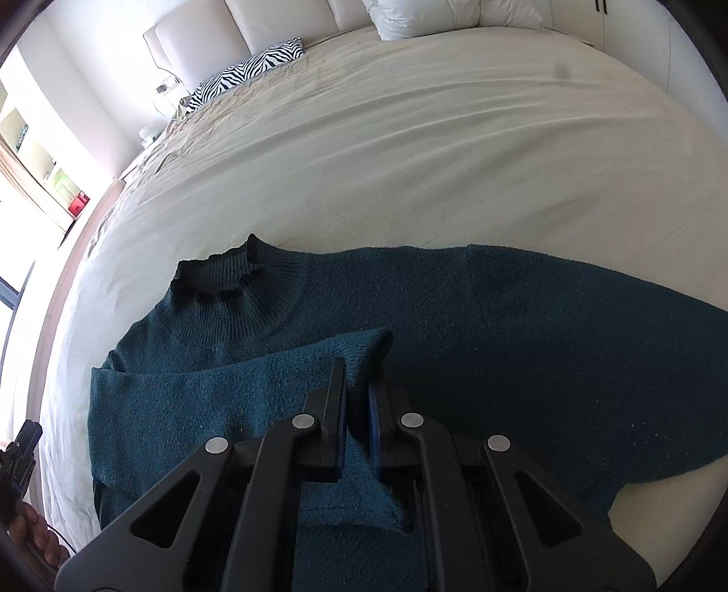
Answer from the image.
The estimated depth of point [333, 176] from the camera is 301 mm.
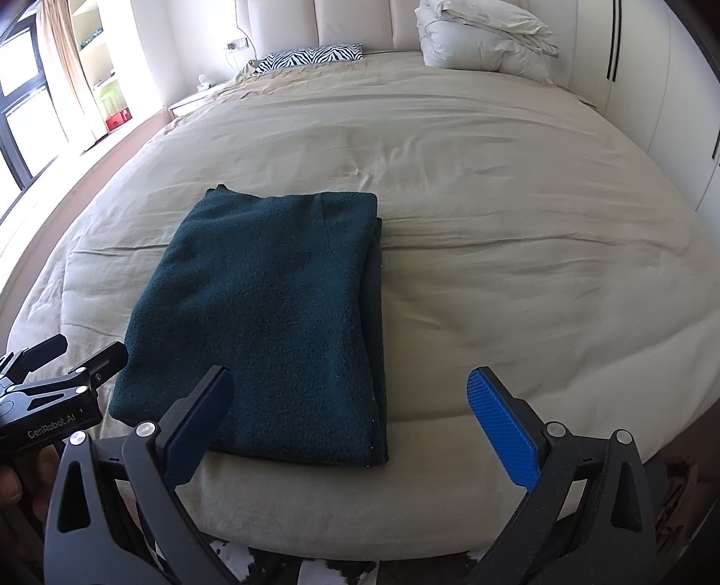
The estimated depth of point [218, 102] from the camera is 851 mm.
